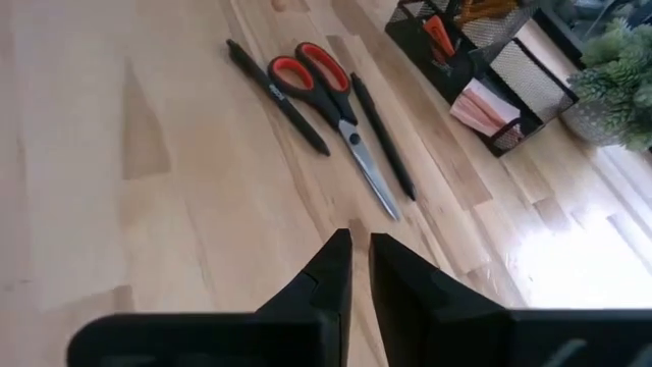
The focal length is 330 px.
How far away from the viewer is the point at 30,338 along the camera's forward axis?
167mm

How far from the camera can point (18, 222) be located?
0.189 m

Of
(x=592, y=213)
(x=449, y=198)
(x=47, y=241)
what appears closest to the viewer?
(x=47, y=241)

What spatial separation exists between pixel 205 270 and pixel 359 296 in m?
0.104

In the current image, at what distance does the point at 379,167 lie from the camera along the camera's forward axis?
0.294 metres

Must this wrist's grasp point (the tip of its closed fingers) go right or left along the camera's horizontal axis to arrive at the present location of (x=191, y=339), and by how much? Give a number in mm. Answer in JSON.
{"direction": "left", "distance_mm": 26}

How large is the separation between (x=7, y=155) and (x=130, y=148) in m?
0.067

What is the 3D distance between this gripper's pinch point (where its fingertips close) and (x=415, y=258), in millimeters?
29

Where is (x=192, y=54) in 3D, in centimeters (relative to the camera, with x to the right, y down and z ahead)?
(-12.4, -11.5, 28.9)

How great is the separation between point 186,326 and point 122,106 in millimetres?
263

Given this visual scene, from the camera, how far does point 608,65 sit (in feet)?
1.119

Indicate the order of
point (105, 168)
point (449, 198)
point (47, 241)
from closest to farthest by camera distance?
point (47, 241)
point (105, 168)
point (449, 198)

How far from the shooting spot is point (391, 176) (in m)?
0.293

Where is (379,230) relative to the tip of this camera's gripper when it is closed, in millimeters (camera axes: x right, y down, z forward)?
(26, 17, 153)

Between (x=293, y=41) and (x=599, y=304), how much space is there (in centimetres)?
38.3

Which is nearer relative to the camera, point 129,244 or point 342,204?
point 129,244

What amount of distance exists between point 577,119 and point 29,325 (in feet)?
1.732

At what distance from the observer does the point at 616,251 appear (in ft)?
1.113

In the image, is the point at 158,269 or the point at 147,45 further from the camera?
the point at 147,45

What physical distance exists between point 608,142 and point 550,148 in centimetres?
7.0

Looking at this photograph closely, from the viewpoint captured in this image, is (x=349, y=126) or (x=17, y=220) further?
(x=349, y=126)

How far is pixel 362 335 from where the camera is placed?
0.219 metres

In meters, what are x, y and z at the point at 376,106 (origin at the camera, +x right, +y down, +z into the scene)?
(0.043, -0.079, 0.330)

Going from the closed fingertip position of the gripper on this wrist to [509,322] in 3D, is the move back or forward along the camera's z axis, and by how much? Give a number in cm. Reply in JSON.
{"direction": "back", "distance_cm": 7.3}

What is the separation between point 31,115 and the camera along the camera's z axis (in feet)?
0.723

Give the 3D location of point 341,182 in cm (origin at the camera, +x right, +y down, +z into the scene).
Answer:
(0.7, -0.2, 27.3)

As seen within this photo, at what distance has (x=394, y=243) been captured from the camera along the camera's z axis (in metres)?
0.093
